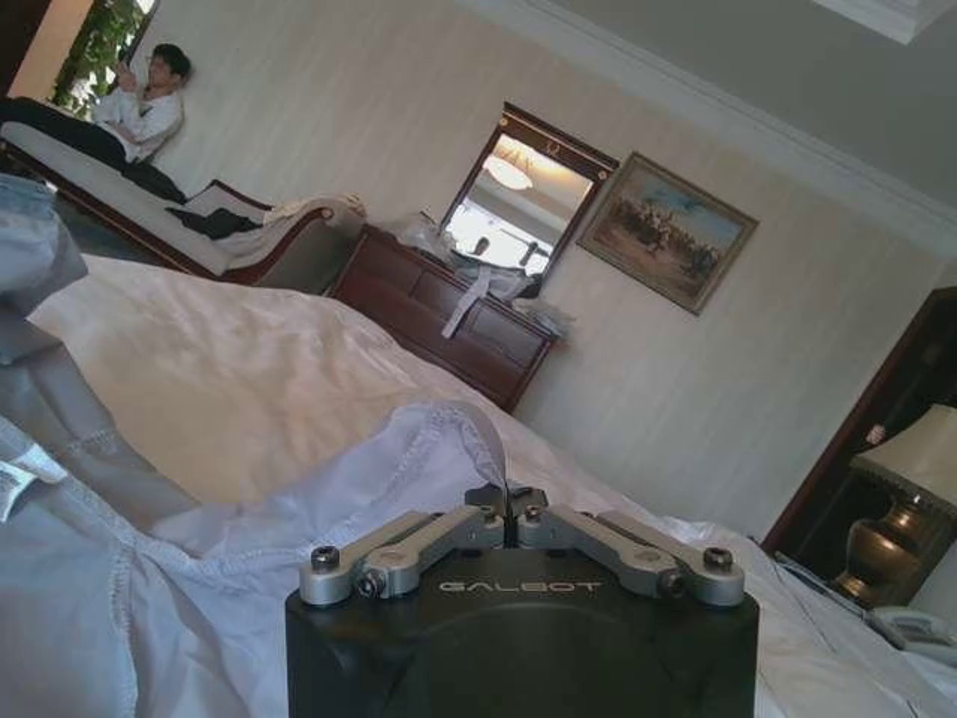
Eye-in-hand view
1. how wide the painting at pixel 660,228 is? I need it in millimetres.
Approx. 793 millimetres.
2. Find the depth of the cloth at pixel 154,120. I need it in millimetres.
Approx. 3597 millimetres.
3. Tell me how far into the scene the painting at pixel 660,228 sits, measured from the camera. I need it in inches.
Approx. 131.2 inches.
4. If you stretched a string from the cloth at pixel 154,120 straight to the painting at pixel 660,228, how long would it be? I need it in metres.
Approx. 3.139 metres.
